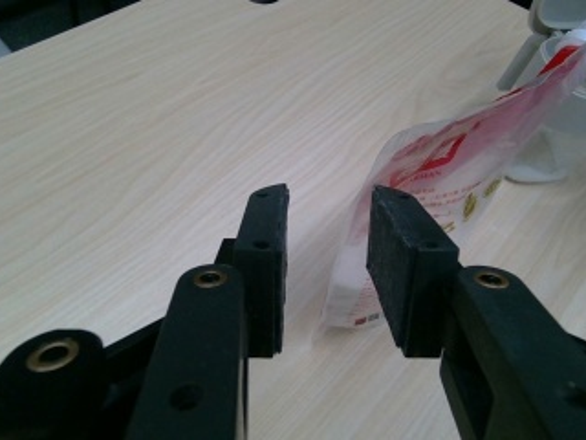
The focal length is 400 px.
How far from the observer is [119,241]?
31.3 centimetres

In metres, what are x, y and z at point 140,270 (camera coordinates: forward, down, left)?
(0.301, 0.038, 0.115)

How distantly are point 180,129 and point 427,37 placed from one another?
0.318 meters

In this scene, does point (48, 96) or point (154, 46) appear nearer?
point (48, 96)

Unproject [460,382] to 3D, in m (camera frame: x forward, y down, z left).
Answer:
(0.072, 0.030, -0.031)

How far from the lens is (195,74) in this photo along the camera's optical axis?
0.422 metres

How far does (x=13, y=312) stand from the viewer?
0.280m

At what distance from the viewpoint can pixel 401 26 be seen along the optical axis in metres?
0.487

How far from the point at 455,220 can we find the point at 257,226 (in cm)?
13.1

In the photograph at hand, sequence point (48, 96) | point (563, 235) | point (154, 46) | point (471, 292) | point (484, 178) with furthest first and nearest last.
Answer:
point (154, 46) → point (48, 96) → point (563, 235) → point (484, 178) → point (471, 292)

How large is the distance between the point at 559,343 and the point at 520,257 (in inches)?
11.95

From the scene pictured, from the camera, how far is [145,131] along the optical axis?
14.79 inches

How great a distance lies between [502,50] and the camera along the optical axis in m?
0.472

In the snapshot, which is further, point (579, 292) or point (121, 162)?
point (121, 162)

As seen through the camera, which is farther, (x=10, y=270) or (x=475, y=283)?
(x=10, y=270)

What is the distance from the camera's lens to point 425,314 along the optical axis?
0.082 m

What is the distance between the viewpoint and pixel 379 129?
1.285 feet

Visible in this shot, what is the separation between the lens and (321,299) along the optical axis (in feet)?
0.969

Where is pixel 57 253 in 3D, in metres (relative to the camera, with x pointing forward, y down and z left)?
(0.305, 0.026, 0.179)

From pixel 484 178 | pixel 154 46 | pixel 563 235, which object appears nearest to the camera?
pixel 484 178

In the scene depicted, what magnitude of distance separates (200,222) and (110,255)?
0.234 feet

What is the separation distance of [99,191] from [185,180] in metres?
0.071

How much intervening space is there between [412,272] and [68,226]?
1.024 feet
